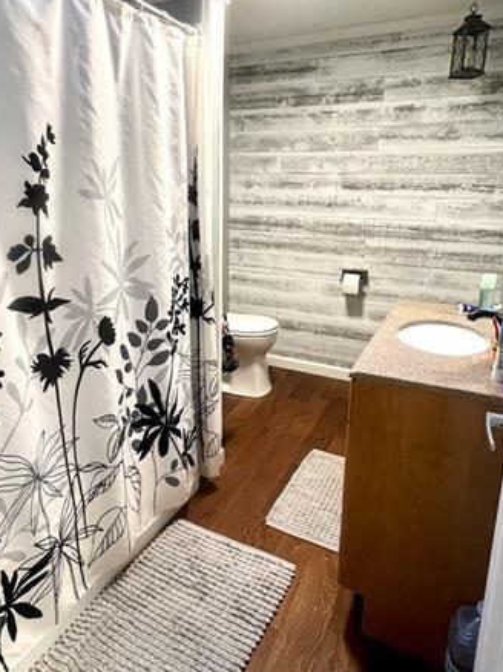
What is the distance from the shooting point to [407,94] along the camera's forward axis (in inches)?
103

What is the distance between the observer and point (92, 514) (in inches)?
63.1

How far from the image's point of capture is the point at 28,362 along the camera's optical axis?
4.17 ft

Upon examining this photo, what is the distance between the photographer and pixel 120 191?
147 cm

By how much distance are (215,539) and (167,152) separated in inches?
60.3

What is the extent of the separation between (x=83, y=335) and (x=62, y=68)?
77 cm

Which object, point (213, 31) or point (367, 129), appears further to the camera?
point (367, 129)

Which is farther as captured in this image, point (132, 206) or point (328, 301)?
point (328, 301)

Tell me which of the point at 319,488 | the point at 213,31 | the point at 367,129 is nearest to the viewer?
the point at 213,31

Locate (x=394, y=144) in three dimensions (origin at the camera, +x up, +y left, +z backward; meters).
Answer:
(1.14, -0.84, -2.71)

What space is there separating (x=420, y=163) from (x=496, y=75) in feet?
1.79

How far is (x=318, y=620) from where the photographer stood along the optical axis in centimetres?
167

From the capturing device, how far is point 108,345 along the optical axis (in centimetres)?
153

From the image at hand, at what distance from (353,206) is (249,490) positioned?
5.88 feet

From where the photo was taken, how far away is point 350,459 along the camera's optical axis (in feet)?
4.94

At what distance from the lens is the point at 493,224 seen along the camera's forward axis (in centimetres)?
261

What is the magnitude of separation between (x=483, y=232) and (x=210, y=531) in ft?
6.94

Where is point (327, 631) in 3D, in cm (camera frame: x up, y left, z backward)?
(-94, -24, -164)

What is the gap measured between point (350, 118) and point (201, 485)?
225 centimetres

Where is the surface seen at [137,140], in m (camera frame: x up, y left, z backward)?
(0.67, 0.39, -1.50)

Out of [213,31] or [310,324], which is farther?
[310,324]

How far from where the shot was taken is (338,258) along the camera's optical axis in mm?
3072

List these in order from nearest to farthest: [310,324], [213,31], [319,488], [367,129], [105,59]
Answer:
[105,59] < [213,31] < [319,488] < [367,129] < [310,324]
